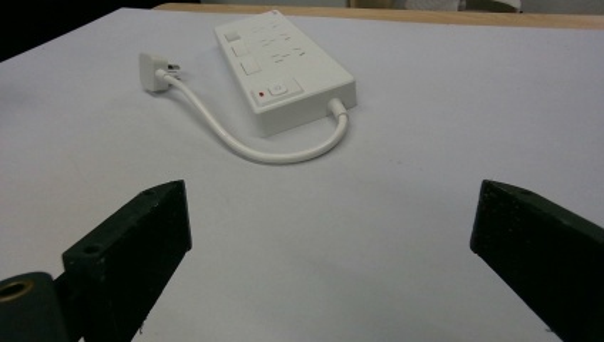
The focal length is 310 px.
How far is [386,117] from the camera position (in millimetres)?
246

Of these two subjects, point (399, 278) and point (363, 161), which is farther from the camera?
point (363, 161)

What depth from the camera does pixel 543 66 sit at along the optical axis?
26.5 cm

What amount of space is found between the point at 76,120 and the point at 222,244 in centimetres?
24.7

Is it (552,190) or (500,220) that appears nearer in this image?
(500,220)

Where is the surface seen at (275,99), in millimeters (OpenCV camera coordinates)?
(-20, -55, 239)

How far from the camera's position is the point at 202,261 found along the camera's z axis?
6.97 inches

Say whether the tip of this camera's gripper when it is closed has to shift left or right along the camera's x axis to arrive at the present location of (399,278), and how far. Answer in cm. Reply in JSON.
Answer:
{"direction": "right", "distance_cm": 4.0}

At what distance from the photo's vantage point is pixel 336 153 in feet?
0.738

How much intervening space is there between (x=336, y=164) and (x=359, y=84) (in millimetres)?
106

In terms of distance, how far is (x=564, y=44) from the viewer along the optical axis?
283mm

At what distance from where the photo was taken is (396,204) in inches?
7.30

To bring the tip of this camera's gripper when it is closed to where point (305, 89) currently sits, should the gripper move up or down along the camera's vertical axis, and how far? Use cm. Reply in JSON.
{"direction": "up", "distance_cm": 7.1}

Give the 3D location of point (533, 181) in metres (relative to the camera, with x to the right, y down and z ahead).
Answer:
(0.138, 0.007, 0.182)

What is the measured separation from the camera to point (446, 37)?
0.328 meters

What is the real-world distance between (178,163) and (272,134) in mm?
77

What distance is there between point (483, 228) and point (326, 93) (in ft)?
0.580

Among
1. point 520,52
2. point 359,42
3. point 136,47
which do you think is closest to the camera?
point 520,52

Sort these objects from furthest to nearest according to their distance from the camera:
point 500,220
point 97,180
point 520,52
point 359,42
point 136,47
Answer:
point 136,47 → point 359,42 → point 520,52 → point 97,180 → point 500,220

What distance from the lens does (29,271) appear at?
0.188m

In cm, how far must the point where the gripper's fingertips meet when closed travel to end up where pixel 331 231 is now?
7.3

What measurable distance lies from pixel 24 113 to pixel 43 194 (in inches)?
6.82

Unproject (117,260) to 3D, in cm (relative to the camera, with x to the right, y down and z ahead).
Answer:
(-3.7, 1.8, 6.2)

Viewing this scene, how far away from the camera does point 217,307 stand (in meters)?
0.157

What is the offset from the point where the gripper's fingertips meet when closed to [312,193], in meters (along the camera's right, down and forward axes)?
(-0.002, 0.008, 0.089)

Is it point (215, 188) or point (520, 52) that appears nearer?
point (215, 188)

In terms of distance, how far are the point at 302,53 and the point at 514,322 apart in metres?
0.255
